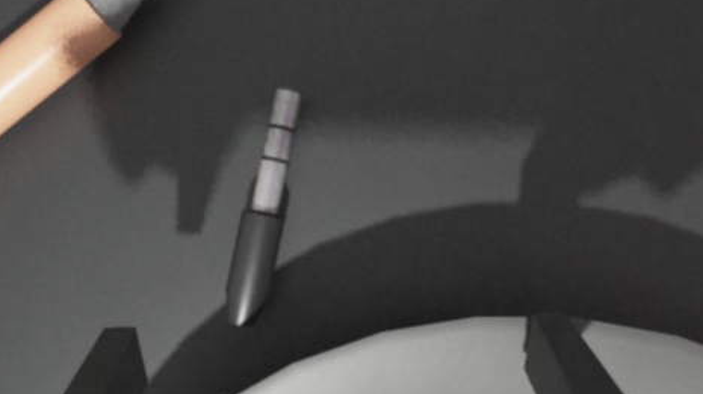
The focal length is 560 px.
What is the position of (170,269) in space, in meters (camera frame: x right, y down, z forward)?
(-0.045, 0.018, 0.135)

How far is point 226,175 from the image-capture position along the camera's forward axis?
13.5 centimetres

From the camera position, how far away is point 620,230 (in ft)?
0.436

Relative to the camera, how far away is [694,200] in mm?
133

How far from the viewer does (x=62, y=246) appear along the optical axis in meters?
0.136

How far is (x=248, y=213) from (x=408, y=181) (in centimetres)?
3.9

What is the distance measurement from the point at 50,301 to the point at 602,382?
123mm

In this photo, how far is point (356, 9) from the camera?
13.6 cm

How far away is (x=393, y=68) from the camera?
0.135 m

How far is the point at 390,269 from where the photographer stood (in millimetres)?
134

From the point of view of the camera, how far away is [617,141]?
133 millimetres

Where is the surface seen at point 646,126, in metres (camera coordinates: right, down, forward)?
(0.068, -0.016, 0.133)
